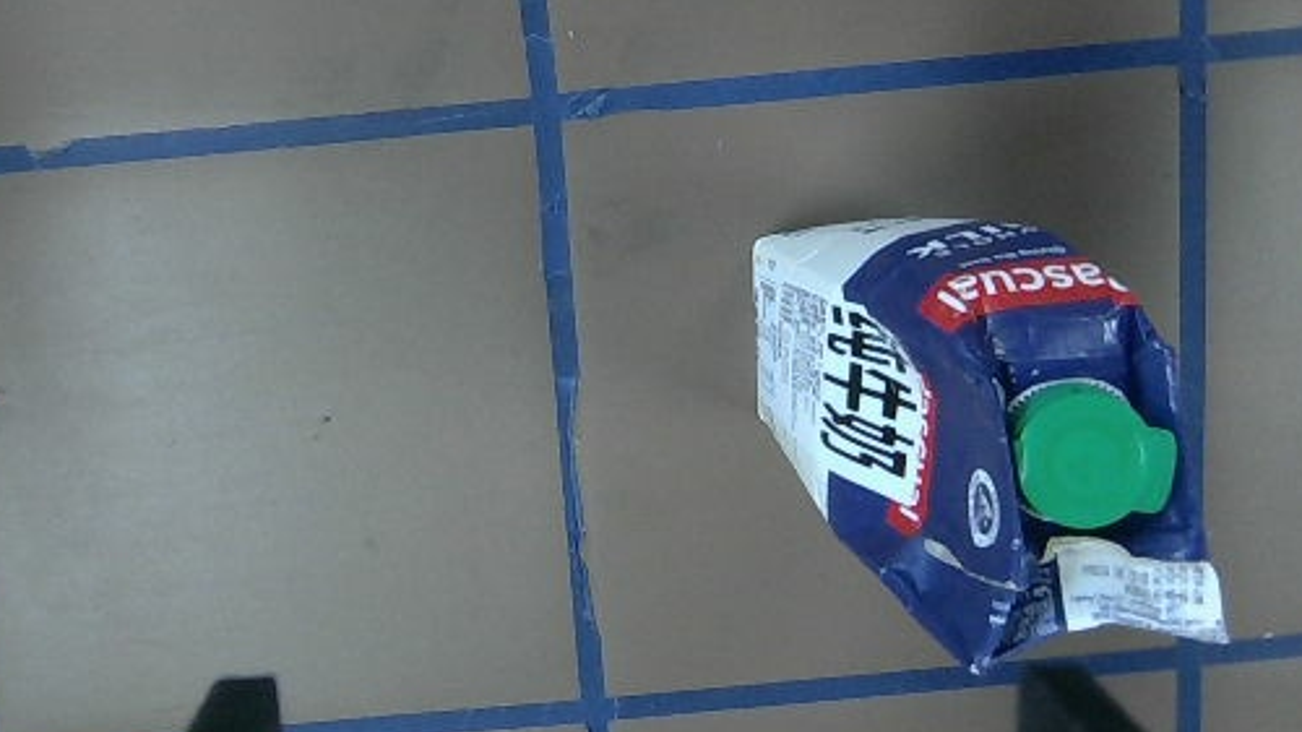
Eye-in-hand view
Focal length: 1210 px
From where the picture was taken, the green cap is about 27 centimeters away.
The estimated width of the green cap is 4 centimeters.
